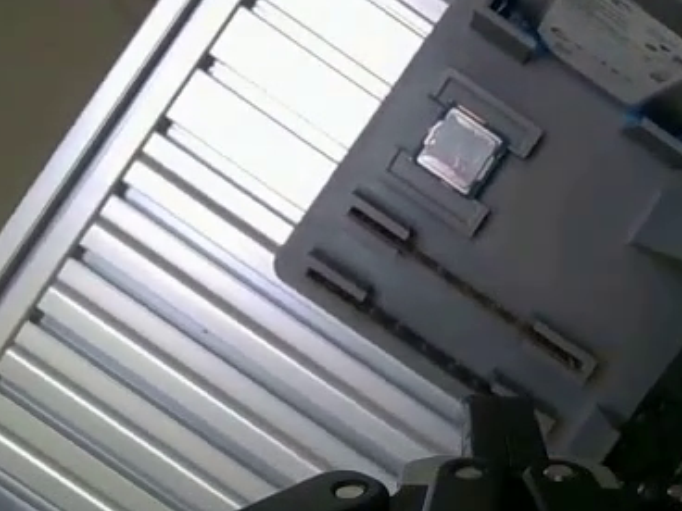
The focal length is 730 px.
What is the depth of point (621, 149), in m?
0.370
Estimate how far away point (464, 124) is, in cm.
35.8
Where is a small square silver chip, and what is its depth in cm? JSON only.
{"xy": [458, 152], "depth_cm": 35.8}
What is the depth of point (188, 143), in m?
0.379
